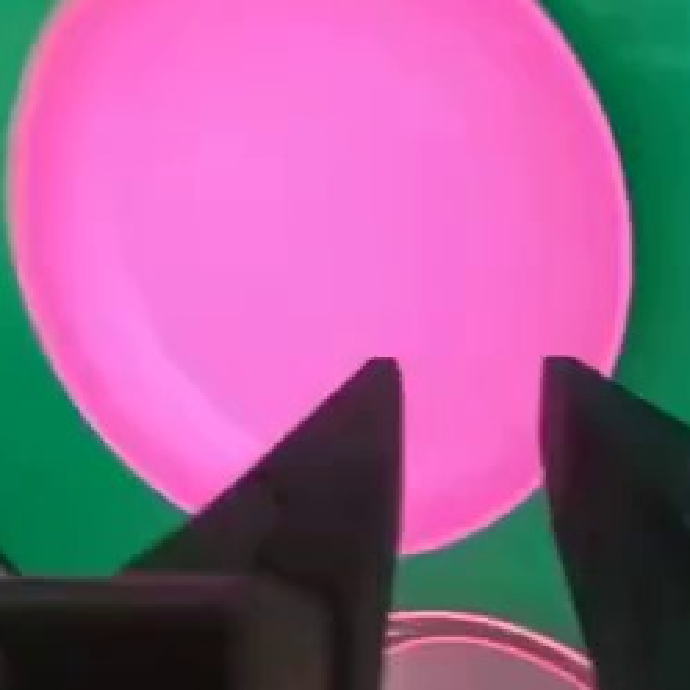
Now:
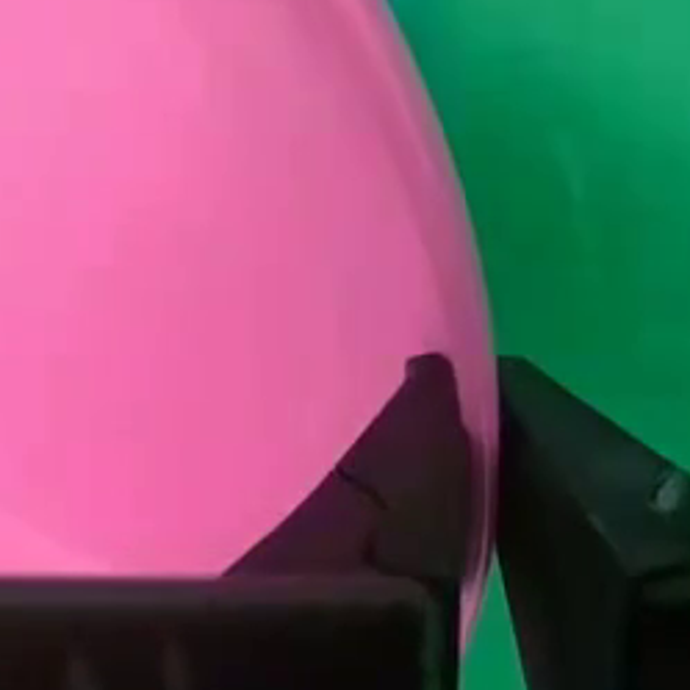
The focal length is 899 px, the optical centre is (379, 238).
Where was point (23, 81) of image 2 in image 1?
out of view
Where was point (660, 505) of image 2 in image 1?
on the gripper
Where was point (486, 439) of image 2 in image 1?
on the gripper
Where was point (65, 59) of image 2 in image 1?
out of view
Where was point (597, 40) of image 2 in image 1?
out of view
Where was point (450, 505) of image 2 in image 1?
on the gripper
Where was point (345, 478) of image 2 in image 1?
on the gripper
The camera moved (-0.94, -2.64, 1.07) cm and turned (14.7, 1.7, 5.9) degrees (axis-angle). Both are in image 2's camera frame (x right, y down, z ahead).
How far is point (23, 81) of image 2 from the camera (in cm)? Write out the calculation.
In image 1: out of view, so can't triangulate
Depth ≈ 13.7 cm
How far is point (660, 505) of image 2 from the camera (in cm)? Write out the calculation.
In image 1: it moves with the camera, so can't triangulate
Depth ≈ 6.8 cm
